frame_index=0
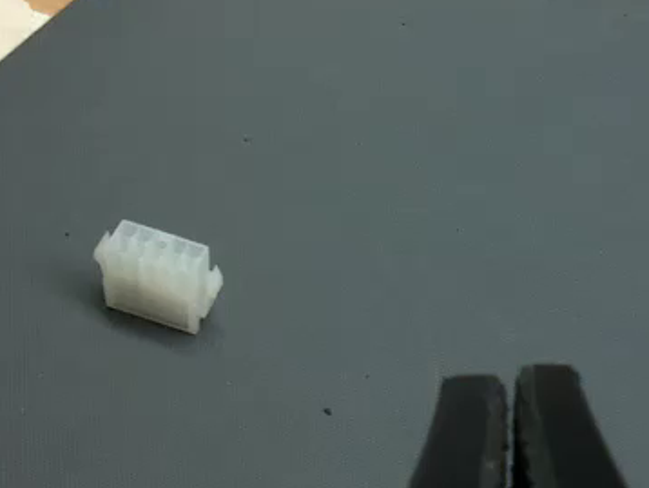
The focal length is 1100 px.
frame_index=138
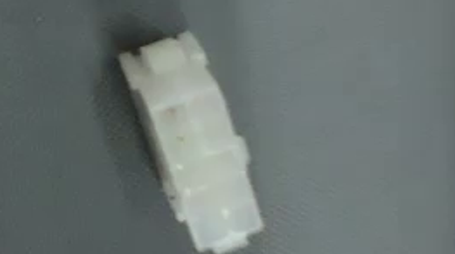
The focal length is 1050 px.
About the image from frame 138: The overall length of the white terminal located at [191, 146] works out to 0.030m.
